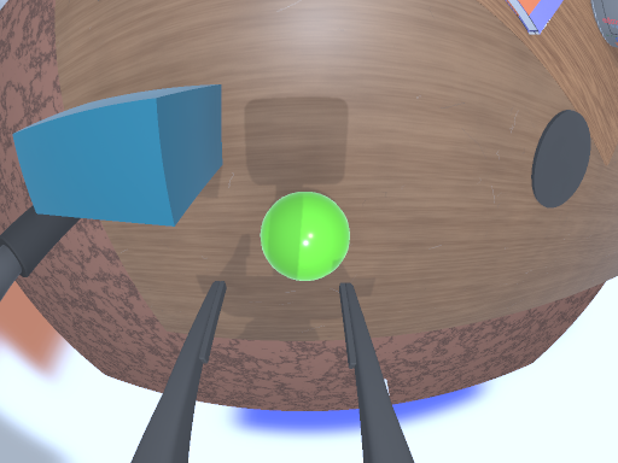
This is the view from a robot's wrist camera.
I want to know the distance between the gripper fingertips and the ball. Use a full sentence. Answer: From the fingertips, the distance to the ball comes to 31 millimetres.
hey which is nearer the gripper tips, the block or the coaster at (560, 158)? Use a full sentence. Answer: Of the block and the coaster, the fingers are closer to the block.
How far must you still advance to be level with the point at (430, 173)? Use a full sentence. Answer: Depth-wise, along the approach, the point at (430, 173) lies in front of the fingers by 77 millimetres.
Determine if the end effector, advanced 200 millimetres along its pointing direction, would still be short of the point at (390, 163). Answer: no
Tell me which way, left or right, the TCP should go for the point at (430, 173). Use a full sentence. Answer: The point at (430, 173) lies to the gripper's right.
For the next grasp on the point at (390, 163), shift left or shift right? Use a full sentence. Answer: To line up with the point at (390, 163), the gripper must shift right.
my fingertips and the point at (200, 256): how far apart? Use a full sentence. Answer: Distance from the claw tips to the point at (200, 256) is estimated at 125 millimetres.
